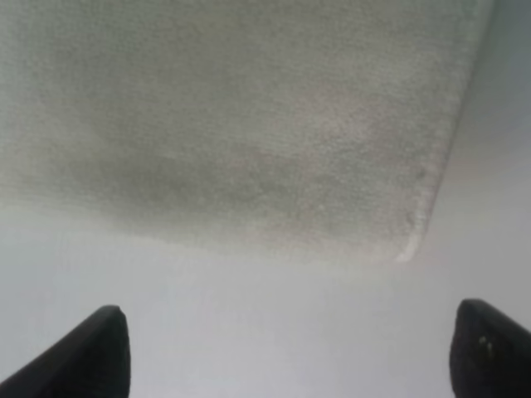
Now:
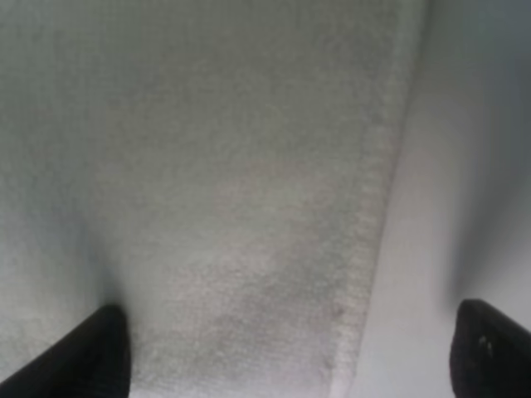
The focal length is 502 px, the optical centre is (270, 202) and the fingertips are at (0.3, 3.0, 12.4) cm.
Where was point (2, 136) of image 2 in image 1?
out of view
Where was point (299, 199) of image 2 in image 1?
[399, 78]
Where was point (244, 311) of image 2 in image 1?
[341, 172]
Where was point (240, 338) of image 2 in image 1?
[338, 195]
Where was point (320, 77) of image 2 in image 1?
out of view
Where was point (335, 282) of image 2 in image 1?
[421, 149]
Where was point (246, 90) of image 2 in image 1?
out of view
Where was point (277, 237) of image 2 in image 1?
[376, 110]
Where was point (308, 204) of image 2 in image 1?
[405, 83]
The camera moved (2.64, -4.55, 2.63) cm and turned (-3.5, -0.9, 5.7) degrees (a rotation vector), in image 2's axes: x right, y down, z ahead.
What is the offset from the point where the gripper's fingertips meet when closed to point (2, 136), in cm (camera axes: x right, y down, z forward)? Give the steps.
Match in image 1: out of view, so can't triangulate
Depth: about 10.6 cm
Right of the camera = (x - centre x) * depth / focal length = (2 - 270) * 10.6 / 502 = -5.7 cm
Down from the camera = (y - centre y) * depth / focal length = (136 - 202) * 10.6 / 502 = -1.4 cm
Offset = (right, down, depth) - fingertips = (-5.7, -1.4, 10.6) - (0.3, 3.0, 12.4) = (-6.0, -4.4, -1.8) cm
Would the fingertips close on that exact spot? no
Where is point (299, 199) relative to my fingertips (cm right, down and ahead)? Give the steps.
Match in image 1: (399, 78)
Lens distortion: small
With the camera's turn undone = (399, 78) rotated by (3.5, 0.9, -5.7) degrees = (395, 31)
Disparity in y = 31 - 199 = -168 px
Pixels from centre = 31 - 202 = -171 px
Depth = (focal length * move down - pixels from centre * move ahead) / disparity = (502 * (-4.55) - (-171) * 2.63) / (-168) = (-2284.1 - (-449.73)) / (-168) = -1834.37 / (-168) = 10.9 cm
Right of the camera = (x - centre x) * depth / focal length = (299 - 270) * 10.9 / 502 = 0.6 cm
Down from the camera = (y - centre y) * depth / focal length = (199 - 202) * 10.9 / 502 = -0.1 cm
Offset = (right, down, depth) - fingertips = (0.6, -0.1, 10.9) - (0.3, 3.0, 12.4) = (0.3, -3.1, -1.5) cm
Would the fingertips close on that exact spot? no
